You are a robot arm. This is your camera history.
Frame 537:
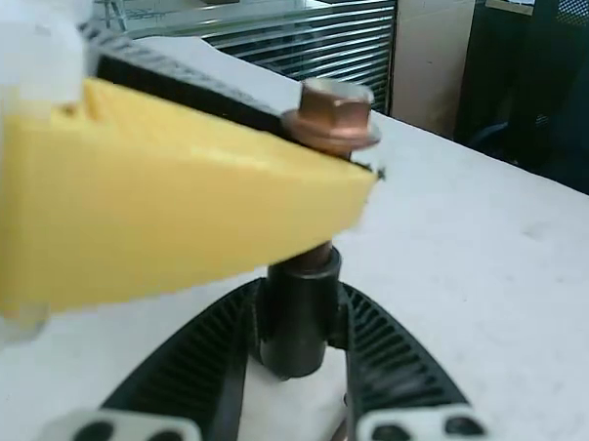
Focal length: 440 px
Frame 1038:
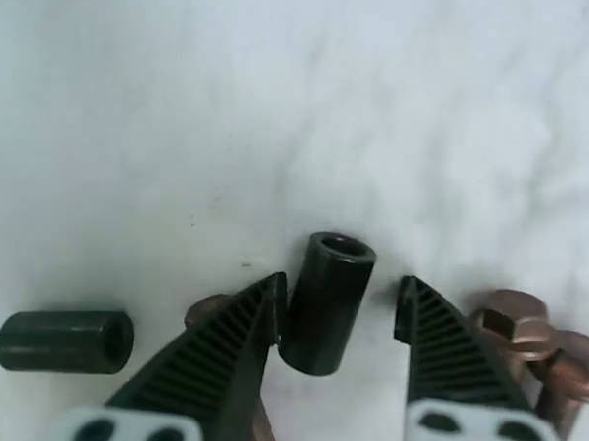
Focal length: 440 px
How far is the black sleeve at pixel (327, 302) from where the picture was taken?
About 0.125 meters.

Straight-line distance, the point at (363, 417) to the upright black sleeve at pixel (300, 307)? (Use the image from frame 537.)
They're about 0.043 meters apart.

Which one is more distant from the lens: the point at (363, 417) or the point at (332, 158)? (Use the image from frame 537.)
The point at (332, 158) is the more distant one.

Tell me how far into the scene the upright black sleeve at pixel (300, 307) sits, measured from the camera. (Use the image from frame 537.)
It's roughly 0.117 meters from the lens.

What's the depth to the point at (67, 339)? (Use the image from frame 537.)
Depth: 0.235 meters.

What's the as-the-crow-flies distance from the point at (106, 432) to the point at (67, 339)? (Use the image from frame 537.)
Approximately 0.187 meters.

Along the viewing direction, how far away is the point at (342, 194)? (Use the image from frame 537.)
0.099 meters or so.

